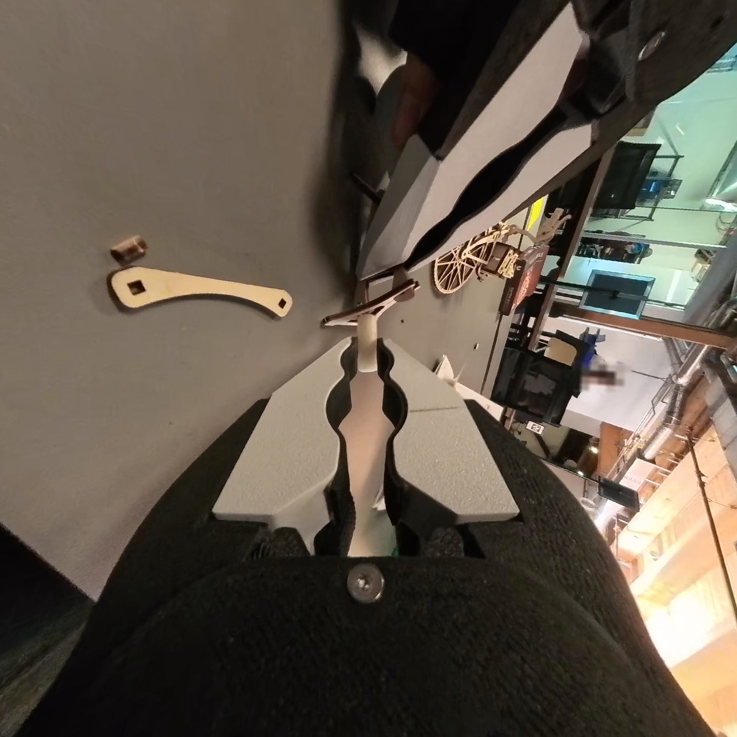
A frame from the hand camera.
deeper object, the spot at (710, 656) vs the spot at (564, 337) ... the spot at (710, 656)
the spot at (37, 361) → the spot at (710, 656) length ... 543.2 centimeters
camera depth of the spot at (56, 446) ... 7.5 centimeters
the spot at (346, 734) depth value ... 3.7 centimeters
